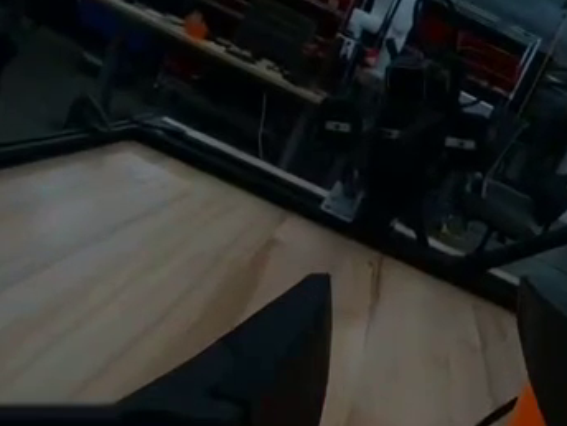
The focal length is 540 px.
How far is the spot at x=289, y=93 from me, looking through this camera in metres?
Roughly 3.031 m.
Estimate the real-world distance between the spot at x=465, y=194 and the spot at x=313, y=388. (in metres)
Looks like 3.082 m.
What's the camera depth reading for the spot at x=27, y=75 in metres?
The camera is 3.940 m from the spot at x=27, y=75.
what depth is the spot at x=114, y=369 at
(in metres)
The spot at x=114, y=369 sits about 0.370 m away.
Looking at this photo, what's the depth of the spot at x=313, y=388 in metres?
The camera is 0.089 m from the spot at x=313, y=388.
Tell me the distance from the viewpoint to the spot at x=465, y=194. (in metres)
Its depth is about 2.981 m.
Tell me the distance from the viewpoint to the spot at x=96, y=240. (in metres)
0.515 m.
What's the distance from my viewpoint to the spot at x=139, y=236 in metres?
Around 0.550 m.
